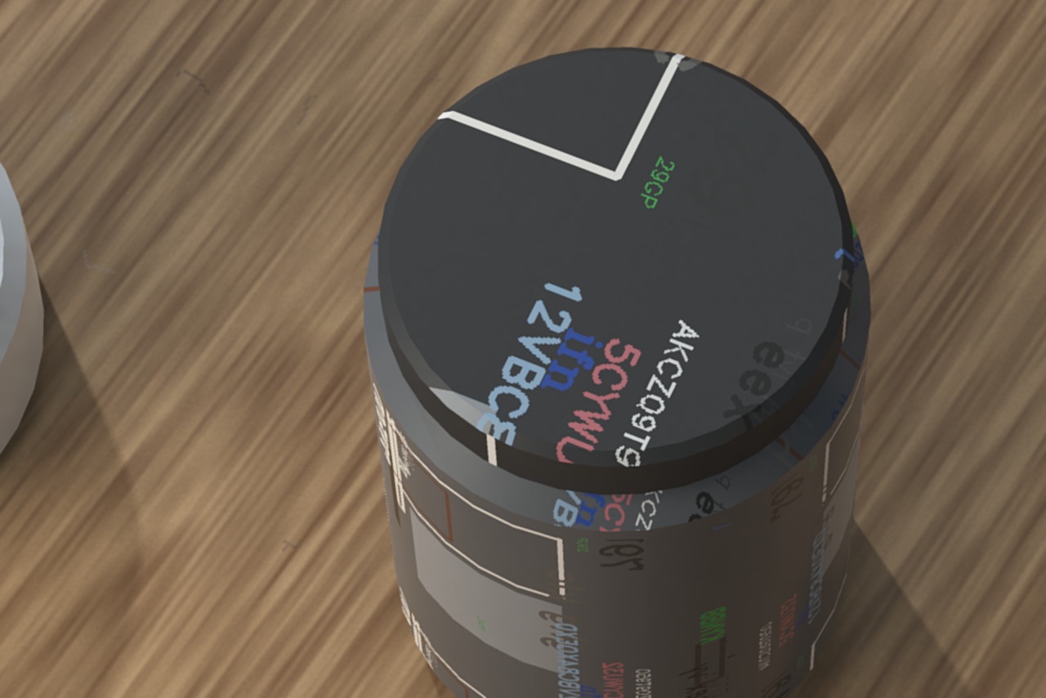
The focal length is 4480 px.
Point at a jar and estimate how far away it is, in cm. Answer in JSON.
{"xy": [619, 383], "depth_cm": 75.1}
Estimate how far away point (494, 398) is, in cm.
75.0
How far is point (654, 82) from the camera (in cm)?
77.7
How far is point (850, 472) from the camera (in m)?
0.808
